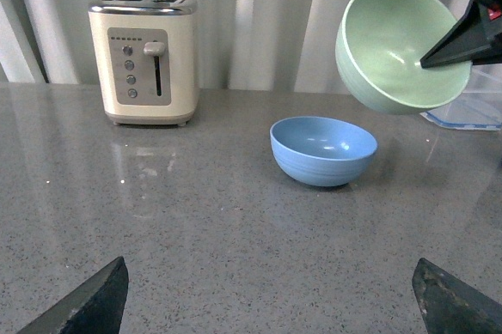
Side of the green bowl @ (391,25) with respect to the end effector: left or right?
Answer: right
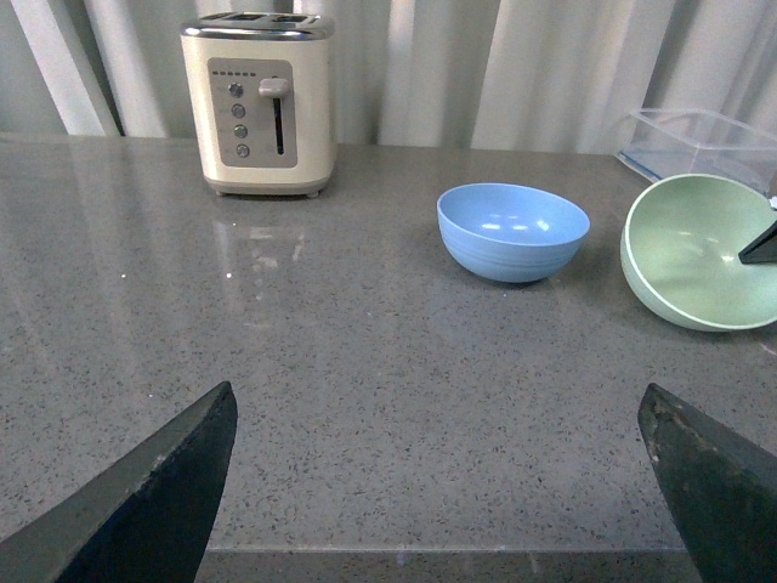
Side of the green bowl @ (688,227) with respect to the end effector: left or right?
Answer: right
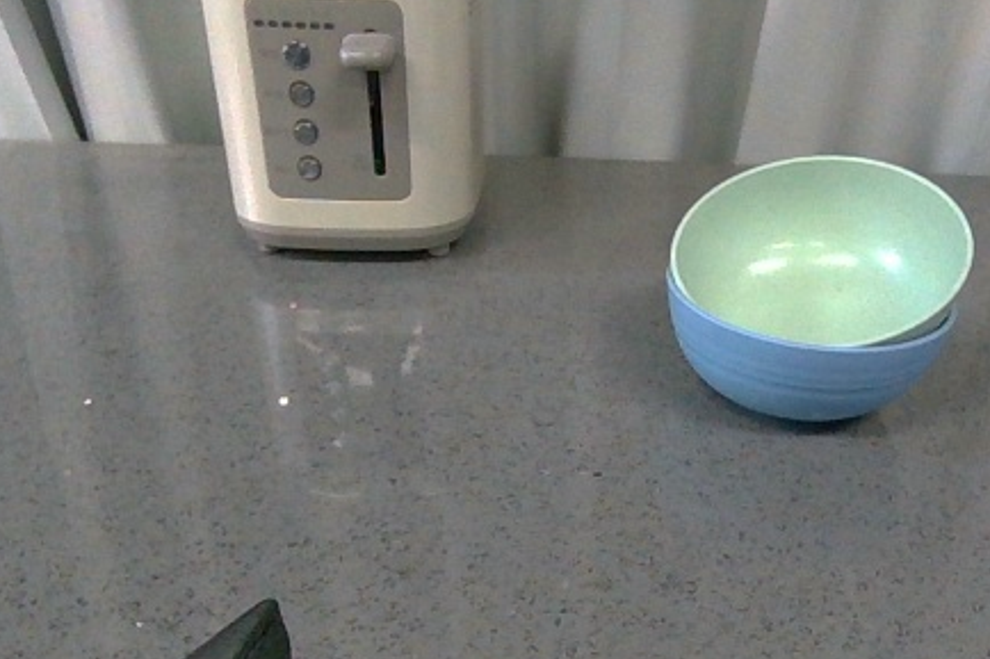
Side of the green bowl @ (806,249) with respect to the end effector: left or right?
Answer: right
